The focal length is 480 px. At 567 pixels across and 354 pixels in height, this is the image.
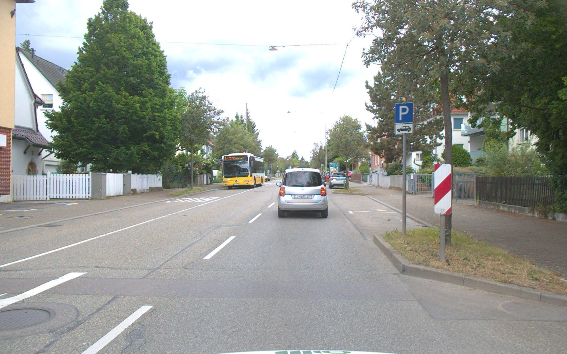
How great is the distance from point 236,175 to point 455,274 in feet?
118

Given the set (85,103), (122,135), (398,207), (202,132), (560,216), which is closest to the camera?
(560,216)

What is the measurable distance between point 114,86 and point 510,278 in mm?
28168

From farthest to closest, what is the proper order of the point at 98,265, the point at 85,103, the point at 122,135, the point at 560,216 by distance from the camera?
the point at 122,135, the point at 85,103, the point at 560,216, the point at 98,265

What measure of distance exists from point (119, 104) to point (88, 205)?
10.9m

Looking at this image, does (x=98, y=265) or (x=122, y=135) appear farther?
(x=122, y=135)

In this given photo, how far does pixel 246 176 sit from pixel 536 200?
2959cm

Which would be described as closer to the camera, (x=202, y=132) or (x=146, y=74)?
(x=146, y=74)

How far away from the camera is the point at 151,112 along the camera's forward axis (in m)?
28.2

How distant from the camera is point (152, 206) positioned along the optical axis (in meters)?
21.2

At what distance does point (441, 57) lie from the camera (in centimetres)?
801

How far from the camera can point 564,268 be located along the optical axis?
702cm

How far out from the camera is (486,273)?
21.8 feet

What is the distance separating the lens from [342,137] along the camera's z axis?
3351 cm

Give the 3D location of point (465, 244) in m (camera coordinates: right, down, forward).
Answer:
(3.21, 1.22, 8.63)

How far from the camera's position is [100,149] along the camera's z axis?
92.6ft

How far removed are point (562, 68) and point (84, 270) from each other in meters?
10.8

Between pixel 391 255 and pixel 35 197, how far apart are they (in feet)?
71.4

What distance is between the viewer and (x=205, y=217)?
15.2m

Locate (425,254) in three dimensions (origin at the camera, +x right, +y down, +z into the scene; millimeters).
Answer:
(2211, 1235, 7670)

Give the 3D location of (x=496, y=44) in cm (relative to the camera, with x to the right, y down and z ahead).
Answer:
(370, -220, 846)

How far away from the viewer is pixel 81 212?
1767cm

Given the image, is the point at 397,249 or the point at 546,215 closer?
the point at 397,249
